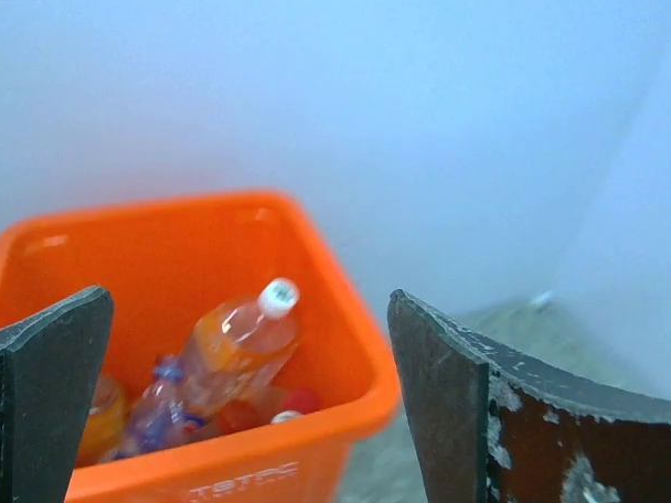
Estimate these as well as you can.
From the middle of the image, which direction, right or left, should a sideways sweep go so that it meets the bin at pixel (182, 254) on its way to the border?
1. right
2. left
2
If the bin at pixel (182, 254) must leave the photo by the nearest side, which way does it travel, right or left?
1. right
2. left
2
